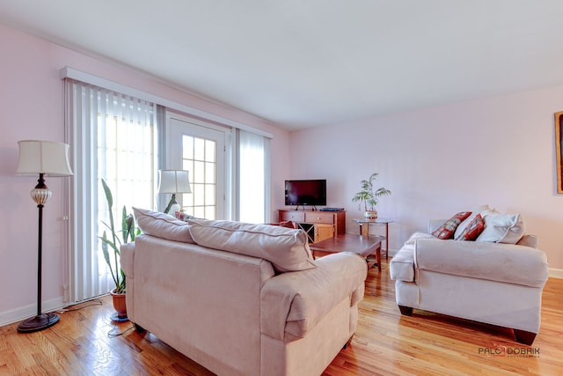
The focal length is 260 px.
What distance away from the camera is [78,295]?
7.80ft

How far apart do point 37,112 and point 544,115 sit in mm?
5452

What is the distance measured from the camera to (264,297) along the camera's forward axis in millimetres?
1162

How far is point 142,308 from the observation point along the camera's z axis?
1793 mm

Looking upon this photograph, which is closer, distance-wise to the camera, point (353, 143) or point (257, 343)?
point (257, 343)

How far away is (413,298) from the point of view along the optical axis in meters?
2.13

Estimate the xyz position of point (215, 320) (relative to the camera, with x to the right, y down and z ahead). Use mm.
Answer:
(-337, 683, 1341)

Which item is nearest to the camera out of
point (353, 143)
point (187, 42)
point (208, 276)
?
point (208, 276)

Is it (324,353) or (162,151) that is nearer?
(324,353)

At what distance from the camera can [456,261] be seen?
6.36 ft

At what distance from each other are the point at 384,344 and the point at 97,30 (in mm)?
3212

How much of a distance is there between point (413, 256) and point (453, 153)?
7.87 feet

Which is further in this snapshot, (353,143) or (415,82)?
(353,143)

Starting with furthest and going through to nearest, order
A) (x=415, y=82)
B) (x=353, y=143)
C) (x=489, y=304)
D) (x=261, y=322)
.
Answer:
(x=353, y=143) → (x=415, y=82) → (x=489, y=304) → (x=261, y=322)

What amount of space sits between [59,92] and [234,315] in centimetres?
252

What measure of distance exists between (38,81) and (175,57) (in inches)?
44.8

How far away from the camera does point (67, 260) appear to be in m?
2.34

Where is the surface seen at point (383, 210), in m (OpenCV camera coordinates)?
(1.70, 0.38, 4.36)

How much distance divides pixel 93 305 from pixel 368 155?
4.17m

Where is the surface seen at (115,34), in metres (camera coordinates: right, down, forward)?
(-1.37, -1.26, 2.15)

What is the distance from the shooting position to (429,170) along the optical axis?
3.97 meters

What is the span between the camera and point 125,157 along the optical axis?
2.72m

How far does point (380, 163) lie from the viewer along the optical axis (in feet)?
14.4
